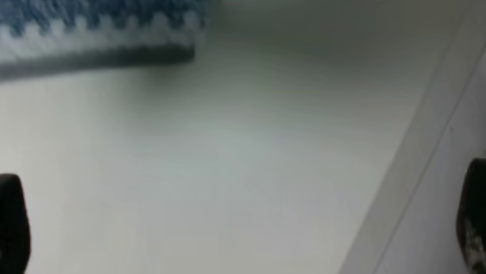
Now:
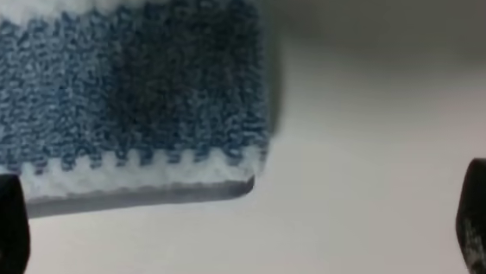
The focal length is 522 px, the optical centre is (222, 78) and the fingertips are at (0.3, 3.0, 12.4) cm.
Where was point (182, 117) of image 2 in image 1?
out of view
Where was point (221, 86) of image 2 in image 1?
out of view
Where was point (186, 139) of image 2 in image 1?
[130, 6]
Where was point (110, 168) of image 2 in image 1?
[58, 34]
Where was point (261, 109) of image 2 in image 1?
out of view
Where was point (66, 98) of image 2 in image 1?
out of view
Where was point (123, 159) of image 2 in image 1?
[70, 25]
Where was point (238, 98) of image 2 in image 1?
out of view
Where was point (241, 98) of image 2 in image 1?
out of view
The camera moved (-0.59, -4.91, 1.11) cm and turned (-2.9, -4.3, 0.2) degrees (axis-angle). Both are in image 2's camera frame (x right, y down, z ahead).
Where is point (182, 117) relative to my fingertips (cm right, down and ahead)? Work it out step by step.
Match in image 1: out of view, so can't triangulate
Depth: about 15.4 cm
Right of the camera = (x - centre x) * depth / focal length = (182 - 222) * 15.4 / 522 = -1.2 cm
Down from the camera = (y - centre y) * depth / focal length = (117 - 78) * 15.4 / 522 = 1.2 cm
From the fingertips = (right, down, depth) - fingertips = (-1.2, 1.2, 15.4) - (0.3, 3.0, 12.4) = (-1.5, -1.8, 3.0) cm
Between the fingers? no
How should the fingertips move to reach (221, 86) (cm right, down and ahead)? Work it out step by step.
Match in image 1: out of view, so can't triangulate
Depth: about 15.0 cm
Right of the camera = (x - centre x) * depth / focal length = (221 - 222) * 15.0 / 522 = 0.0 cm
Down from the camera = (y - centre y) * depth / focal length = (86 - 78) * 15.0 / 522 = 0.2 cm
From the fingertips = (right, down, depth) - fingertips = (0.0, 0.2, 15.0) - (0.3, 3.0, 12.4) = (-0.3, -2.8, 2.6) cm
Between the fingers? no
